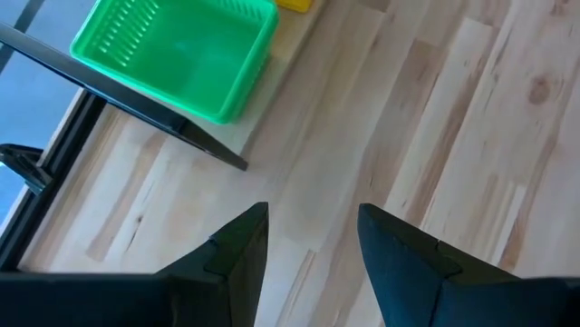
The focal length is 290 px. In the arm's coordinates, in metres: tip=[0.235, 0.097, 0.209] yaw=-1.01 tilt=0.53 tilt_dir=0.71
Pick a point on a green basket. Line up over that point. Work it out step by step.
Green basket: pixel (182, 48)
Spot straight below the gripper: (319, 218)
Error right in the image ≈ -0.146 m
Error up in the image ≈ 0.181 m
Image right, in the arm's axes = (cos(yaw), sin(yaw)) = (cos(-1.01), sin(-1.01)) = (0.532, -0.847)
Image up, in the arm's axes = (-sin(yaw), cos(yaw)) = (0.847, 0.532)
Move = error right · image right + error up · image up = -0.146 · (0.532, -0.847) + 0.181 · (0.847, 0.532) = (0.076, 0.220) m
Goal = tip + move = (0.235, 0.097) + (0.076, 0.220) = (0.311, 0.317) m
Length of the move = √(0.076² + 0.220²) = 0.233 m
Lined up to begin with (within 0.02 m)? 0.233 ≥ 0.02, so no
